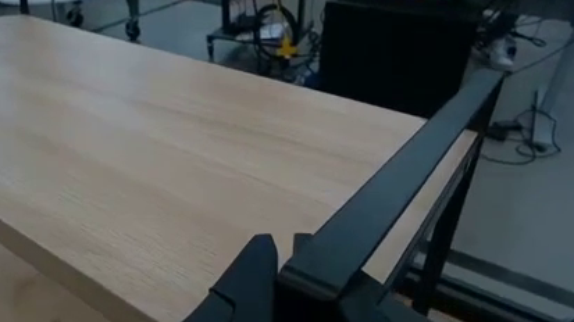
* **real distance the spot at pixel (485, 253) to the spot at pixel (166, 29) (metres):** 2.5
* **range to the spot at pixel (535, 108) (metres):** 2.5
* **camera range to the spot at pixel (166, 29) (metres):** 3.1
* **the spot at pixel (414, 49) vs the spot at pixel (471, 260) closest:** spot at pixel (471, 260)
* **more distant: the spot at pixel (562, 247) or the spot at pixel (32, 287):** spot at pixel (562, 247)
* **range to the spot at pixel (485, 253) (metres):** 1.6
